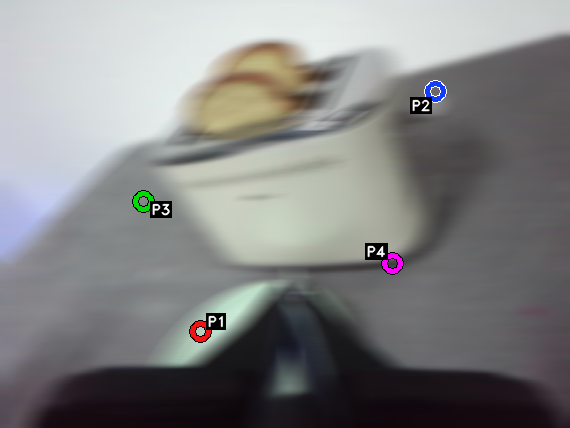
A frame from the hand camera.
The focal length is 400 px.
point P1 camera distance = 42 cm.
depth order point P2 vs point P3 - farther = Point P3.
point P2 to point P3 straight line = 56 cm.
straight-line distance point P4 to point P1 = 21 cm.
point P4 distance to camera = 41 cm.
